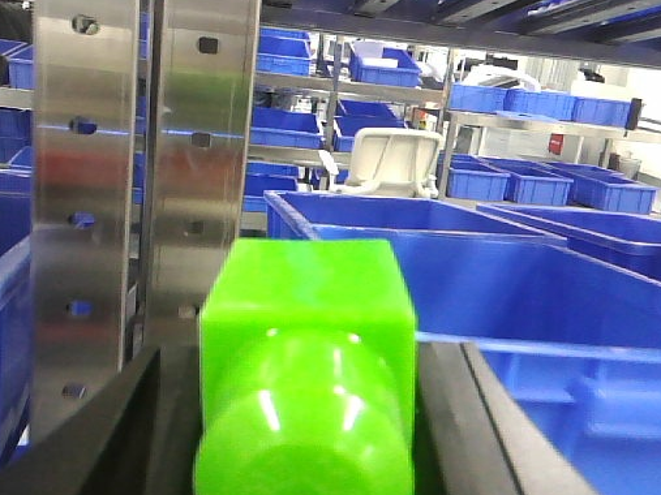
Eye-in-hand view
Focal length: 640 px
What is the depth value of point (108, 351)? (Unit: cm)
About 34.6cm
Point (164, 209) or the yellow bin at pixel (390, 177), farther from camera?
Not found
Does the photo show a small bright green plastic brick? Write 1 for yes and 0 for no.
1
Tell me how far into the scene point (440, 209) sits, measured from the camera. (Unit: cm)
About 112.8cm
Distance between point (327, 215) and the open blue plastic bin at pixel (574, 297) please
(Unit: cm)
About 49.3cm
